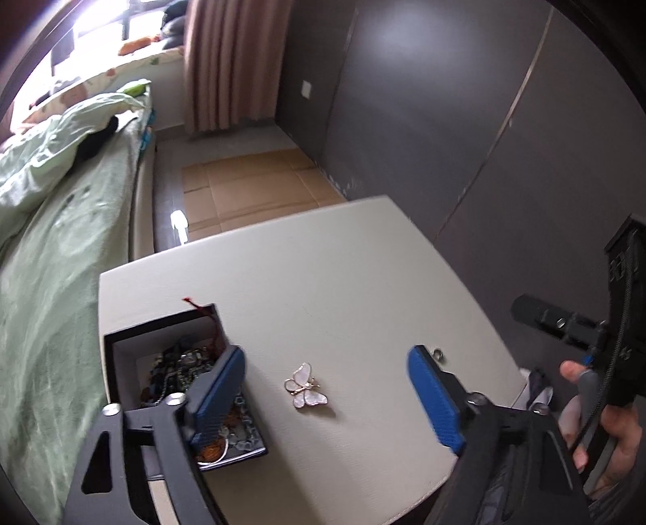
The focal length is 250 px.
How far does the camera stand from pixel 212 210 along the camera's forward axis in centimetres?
90.1

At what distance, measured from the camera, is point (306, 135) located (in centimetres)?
117.9

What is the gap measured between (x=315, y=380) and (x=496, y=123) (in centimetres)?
65.5

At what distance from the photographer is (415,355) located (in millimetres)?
109

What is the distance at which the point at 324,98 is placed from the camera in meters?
0.93

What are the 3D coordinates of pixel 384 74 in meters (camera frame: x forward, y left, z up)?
(0.607, -0.202, 0.695)

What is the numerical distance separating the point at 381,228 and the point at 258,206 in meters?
0.74

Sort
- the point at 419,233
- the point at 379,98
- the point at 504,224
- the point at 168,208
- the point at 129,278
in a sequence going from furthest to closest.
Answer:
the point at 168,208, the point at 379,98, the point at 504,224, the point at 419,233, the point at 129,278

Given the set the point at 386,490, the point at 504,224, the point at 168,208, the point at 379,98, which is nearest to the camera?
the point at 386,490

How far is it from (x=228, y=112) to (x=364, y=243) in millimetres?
1426

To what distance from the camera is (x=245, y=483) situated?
0.468ft

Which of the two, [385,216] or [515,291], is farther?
[515,291]

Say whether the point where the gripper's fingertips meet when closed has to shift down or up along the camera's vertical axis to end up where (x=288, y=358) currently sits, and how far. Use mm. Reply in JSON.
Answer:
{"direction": "down", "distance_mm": 36}

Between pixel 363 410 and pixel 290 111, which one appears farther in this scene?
pixel 290 111

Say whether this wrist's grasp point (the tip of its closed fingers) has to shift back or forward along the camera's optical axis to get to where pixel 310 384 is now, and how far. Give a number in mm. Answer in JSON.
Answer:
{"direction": "forward", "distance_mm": 71}

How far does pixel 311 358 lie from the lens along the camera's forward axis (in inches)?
8.65

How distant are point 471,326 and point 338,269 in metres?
0.18

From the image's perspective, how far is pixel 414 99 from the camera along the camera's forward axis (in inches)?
22.44

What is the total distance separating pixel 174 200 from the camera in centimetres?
89.9

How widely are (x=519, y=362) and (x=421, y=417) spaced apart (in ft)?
1.91

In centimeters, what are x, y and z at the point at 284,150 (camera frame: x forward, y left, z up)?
(124.7, 22.5, 73.1)

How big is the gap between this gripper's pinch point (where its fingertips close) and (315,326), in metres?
0.11

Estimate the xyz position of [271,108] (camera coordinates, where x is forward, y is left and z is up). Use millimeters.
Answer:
(1307, 350, 1117)

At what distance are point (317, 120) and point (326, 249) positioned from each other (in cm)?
106.1

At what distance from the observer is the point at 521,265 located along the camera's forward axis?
47.8 centimetres

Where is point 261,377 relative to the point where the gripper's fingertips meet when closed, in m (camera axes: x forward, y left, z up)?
(0.070, 0.055, -0.050)

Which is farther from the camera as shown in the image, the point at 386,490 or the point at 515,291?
the point at 515,291
